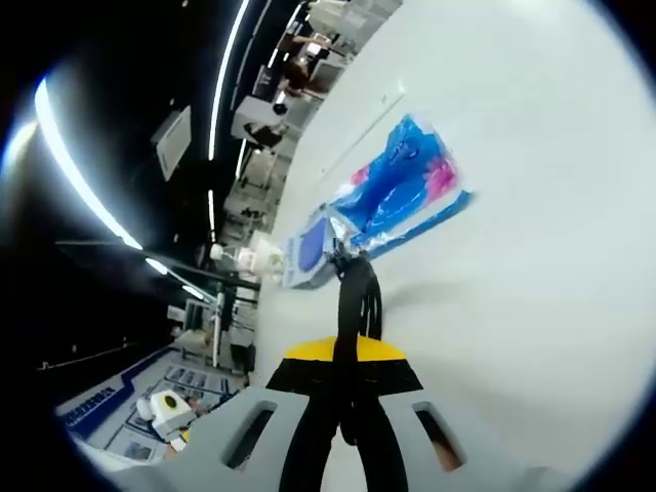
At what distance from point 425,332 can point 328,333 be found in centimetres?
13.9

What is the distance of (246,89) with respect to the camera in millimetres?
4517

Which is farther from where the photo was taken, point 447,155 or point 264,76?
point 264,76

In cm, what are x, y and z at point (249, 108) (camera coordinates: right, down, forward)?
(-233.1, -340.4, 449.0)

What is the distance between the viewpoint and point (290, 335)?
343 mm

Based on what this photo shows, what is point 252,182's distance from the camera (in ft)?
16.208

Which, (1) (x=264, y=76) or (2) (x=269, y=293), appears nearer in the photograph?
(2) (x=269, y=293)

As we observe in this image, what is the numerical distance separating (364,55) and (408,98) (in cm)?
48.0

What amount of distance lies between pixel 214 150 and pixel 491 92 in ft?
19.377

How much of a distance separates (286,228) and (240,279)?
388mm

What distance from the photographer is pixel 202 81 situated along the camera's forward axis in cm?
270.1

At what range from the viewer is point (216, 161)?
4.667 m

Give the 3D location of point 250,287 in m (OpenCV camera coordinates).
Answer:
(-0.379, 0.203, 0.850)

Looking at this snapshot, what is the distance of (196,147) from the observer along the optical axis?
3.770m

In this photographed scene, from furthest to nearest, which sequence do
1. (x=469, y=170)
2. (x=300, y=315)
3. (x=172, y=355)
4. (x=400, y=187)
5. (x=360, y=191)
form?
(x=172, y=355) → (x=300, y=315) → (x=360, y=191) → (x=400, y=187) → (x=469, y=170)

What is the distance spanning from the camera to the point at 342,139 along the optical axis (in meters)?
0.388

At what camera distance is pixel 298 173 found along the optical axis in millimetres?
712
